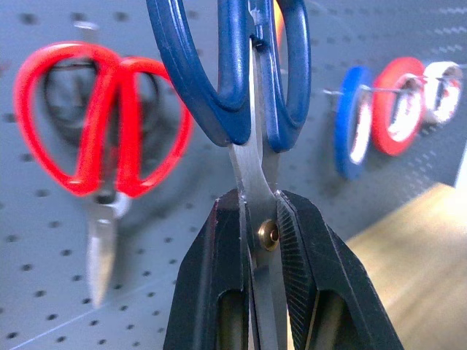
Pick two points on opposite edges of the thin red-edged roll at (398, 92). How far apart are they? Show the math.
Real size ≈ 12.7 cm
Endpoints: (398, 57), (398, 154)
Size in pixels = 154 − 57 = 97 px
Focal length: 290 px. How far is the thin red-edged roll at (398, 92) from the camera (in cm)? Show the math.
Distance from the camera = focal length × real size ÷ size in pixels = 290 × 12.7 ÷ 97 = 38.0 cm
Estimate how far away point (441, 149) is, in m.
0.53
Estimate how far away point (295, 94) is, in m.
0.12
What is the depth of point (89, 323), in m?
0.25
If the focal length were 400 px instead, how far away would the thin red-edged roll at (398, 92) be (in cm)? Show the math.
Distance from the camera = focal length × real size ÷ size in pixels = 400 × 12.7 ÷ 97 = 52.4 cm
